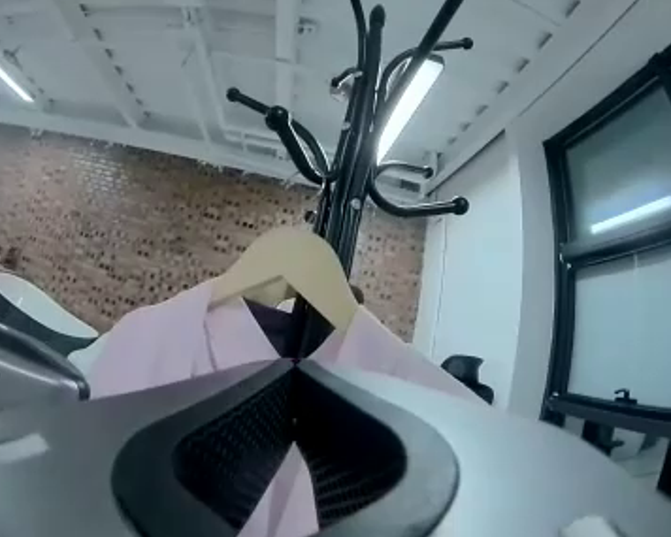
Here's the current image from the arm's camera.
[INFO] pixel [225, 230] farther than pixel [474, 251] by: 1.7 ft
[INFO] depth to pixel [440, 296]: 8.0 ft
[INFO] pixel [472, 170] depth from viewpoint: 7.2 ft
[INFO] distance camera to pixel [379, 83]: 1.1 ft
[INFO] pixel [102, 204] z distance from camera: 7.7 ft
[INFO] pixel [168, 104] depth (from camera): 7.5 ft
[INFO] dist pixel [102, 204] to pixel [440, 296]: 11.3 ft
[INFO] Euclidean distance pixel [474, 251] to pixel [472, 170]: 2.3 ft
